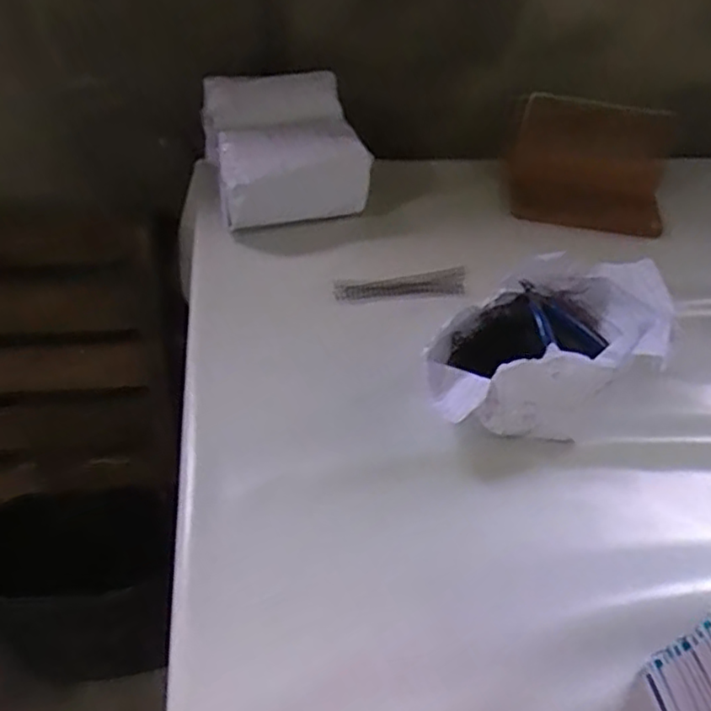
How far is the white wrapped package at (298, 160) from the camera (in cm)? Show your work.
Endpoints: (205, 156), (372, 156)
Actual size ≈ 22.3 cm
Apparent size = 372 - 205 = 167 px
Focal length ≈ 660 px
Distance from the camera = focal length · actual size / apparent size = 660 · 22.3 / 167 = 88.1 cm
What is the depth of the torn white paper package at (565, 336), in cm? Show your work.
Endpoints: (457, 422), (647, 259)
Actual size ≈ 25.9 cm
Apparent size = √((647 - 457)² + (422 - 259)²) = 250 px
Distance from the camera = focal length · actual size / apparent size = 660 · 25.9 / 250 = 68.4 cm
